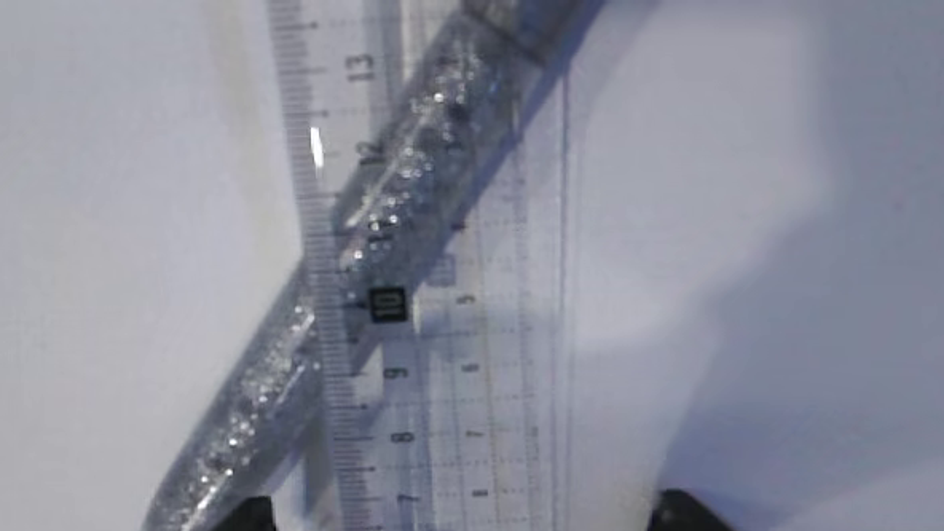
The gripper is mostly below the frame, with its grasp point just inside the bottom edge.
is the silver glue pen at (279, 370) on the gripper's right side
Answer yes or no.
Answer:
No
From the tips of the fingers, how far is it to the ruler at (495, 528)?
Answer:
~7 mm
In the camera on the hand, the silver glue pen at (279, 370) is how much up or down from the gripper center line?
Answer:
23 mm up
